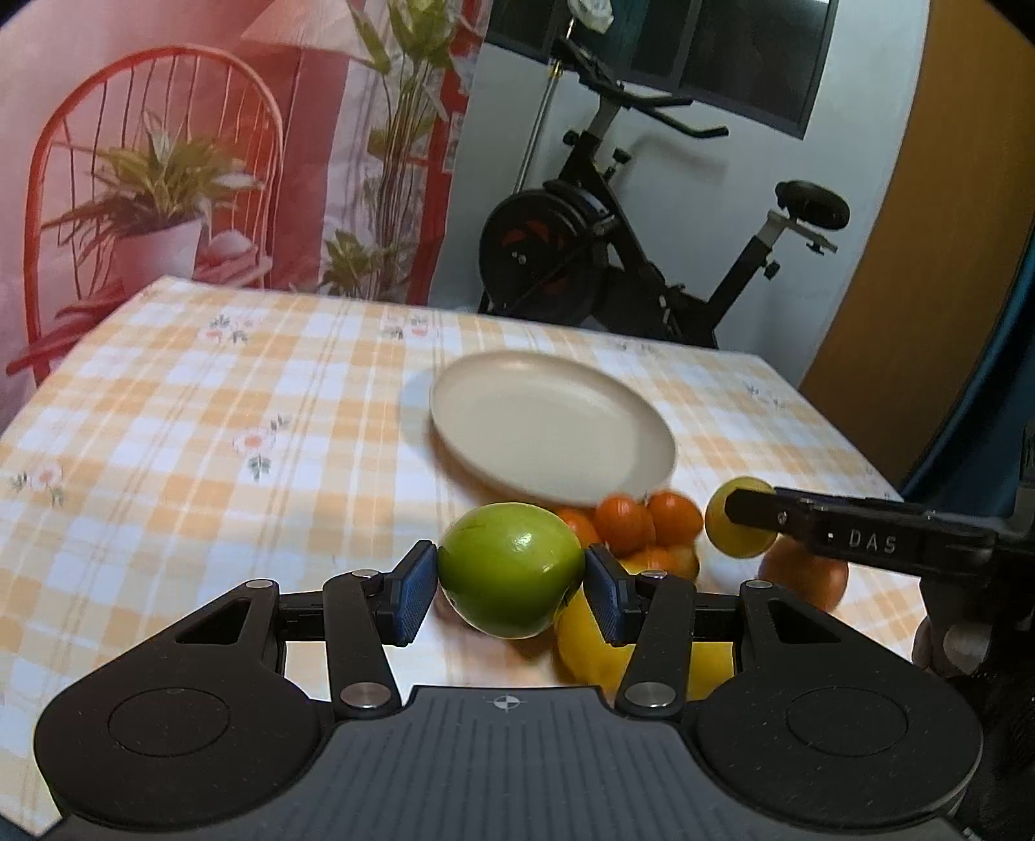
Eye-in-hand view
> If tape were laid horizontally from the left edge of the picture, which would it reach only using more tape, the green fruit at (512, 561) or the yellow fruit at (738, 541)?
the yellow fruit
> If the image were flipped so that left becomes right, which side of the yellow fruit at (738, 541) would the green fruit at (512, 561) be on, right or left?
right
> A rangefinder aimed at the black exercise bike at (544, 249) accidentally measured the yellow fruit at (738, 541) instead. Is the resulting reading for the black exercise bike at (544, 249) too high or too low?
too low
